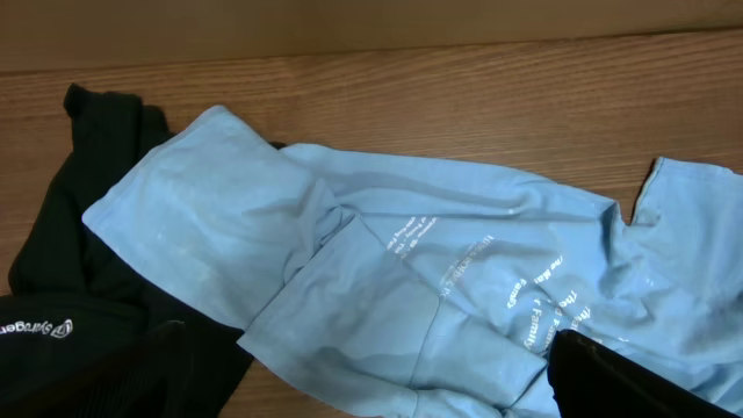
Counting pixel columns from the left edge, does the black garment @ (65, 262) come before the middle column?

Yes

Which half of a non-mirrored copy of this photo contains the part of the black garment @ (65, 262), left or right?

Left

